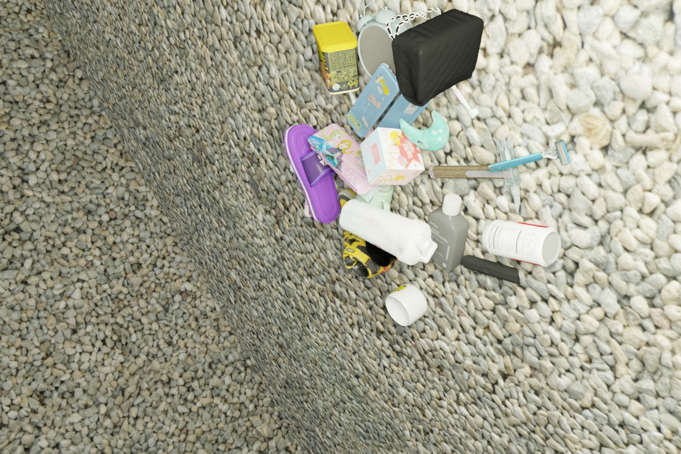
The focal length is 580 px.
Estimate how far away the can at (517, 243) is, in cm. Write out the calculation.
Edges: (483, 232), (561, 250)
True size parallel to the image plane ≈ 14.6 cm
Size in the image = √((561 − 483)² + (250 − 232)²) = 80 px
Distance = focal length × true size ÷ size in the image = 580 × 14.6 ÷ 80 = 105.8 cm
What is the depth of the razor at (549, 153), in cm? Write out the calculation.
Edges: (488, 166), (569, 158)
True size parallel to the image plane ≈ 13.8 cm
Size in the image = √((569 − 488)² + (166 − 158)²) = 81 px
Distance = focal length × true size ÷ size in the image = 580 × 13.8 ÷ 81 = 98.8 cm
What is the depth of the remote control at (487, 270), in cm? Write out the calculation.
Edges: (461, 259), (519, 277)
True size parallel to the image plane ≈ 12.5 cm
Size in the image = √((519 − 461)² + (277 − 259)²) = 61 px
Distance = focal length × true size ÷ size in the image = 580 × 12.5 ÷ 61 = 118.9 cm
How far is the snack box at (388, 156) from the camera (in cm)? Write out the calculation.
Edges: (361, 156), (421, 156)
True size parallel to the image plane ≈ 12.2 cm
Size in the image = 421 − 361 = 60 px
Distance = focal length × true size ÷ size in the image = 580 × 12.2 ÷ 60 = 117.9 cm
